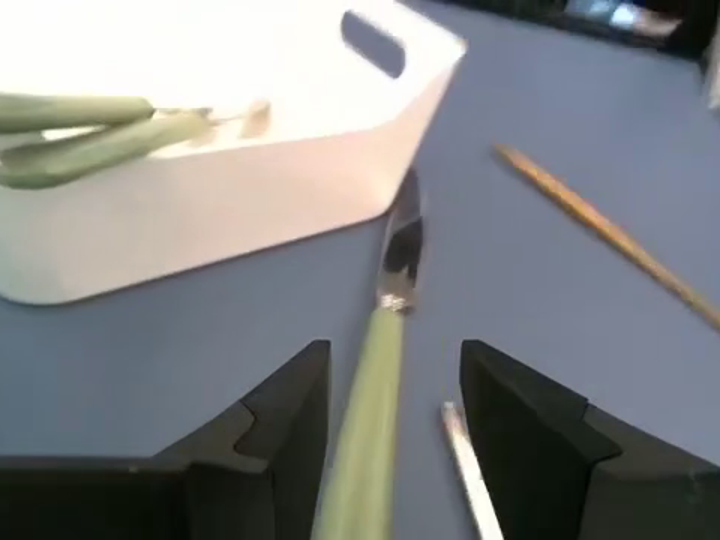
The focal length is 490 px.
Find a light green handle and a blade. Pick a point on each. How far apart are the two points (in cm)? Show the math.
Light green handle: at (356, 500), depth ≈ 13.4 cm
Blade: at (407, 222), depth ≈ 23.5 cm
Gap across the image ≈ 9.1 cm
Depth gap = 23.5 − 13.4 = 10.1 cm
Straight-line distance = √(gap across the image² + depth gap²) = √(9.1² + 10.1²) = 13.6 cm
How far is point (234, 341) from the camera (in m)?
0.173
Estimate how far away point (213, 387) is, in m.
0.158
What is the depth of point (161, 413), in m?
0.149
